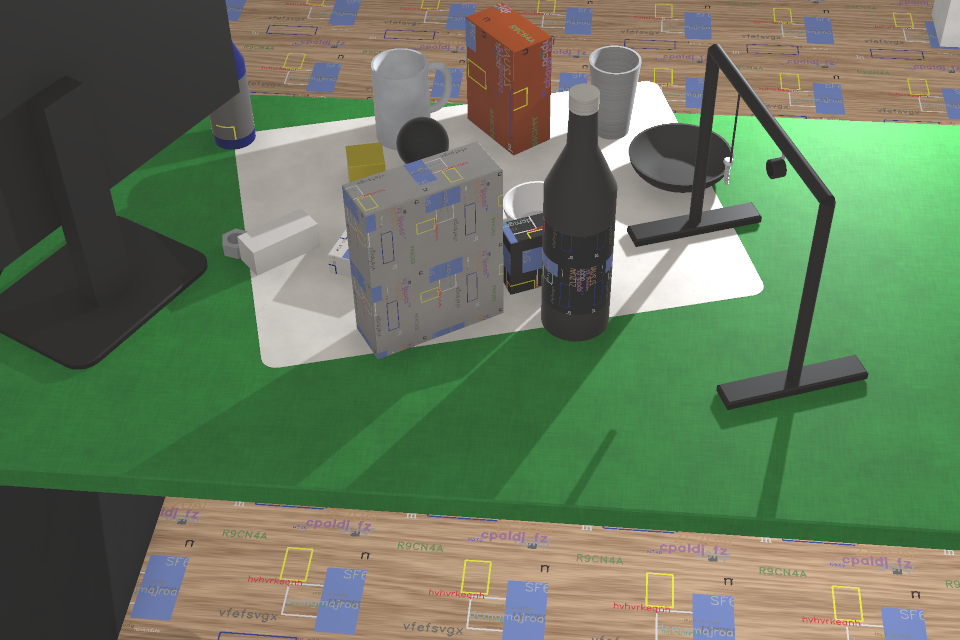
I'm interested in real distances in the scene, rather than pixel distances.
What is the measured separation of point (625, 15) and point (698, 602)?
5.733 ft

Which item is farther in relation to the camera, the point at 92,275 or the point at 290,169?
the point at 290,169

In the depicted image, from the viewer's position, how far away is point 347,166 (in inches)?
69.13

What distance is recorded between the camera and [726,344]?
153.5cm

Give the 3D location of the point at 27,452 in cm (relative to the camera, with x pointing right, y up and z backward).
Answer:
(-46.4, -13.6, -143.6)

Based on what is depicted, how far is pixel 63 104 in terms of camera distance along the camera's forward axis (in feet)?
4.64

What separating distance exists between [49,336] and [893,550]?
1.40 metres

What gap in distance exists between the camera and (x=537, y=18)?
3467 mm

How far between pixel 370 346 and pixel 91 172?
35.0cm

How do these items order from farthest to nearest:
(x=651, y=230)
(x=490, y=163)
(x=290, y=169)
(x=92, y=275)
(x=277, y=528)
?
(x=277, y=528), (x=290, y=169), (x=651, y=230), (x=92, y=275), (x=490, y=163)

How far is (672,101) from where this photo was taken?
3.20 m

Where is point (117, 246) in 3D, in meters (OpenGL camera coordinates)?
(-0.405, 0.082, -1.567)

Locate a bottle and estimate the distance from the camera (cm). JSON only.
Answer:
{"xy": [578, 228], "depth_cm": 143.2}

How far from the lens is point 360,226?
141.4cm

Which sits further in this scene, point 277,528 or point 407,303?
point 277,528

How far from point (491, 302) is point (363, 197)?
223 millimetres

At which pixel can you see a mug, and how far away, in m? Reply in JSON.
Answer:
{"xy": [403, 90], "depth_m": 1.741}

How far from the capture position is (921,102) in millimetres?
3178

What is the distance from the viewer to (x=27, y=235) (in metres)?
1.48
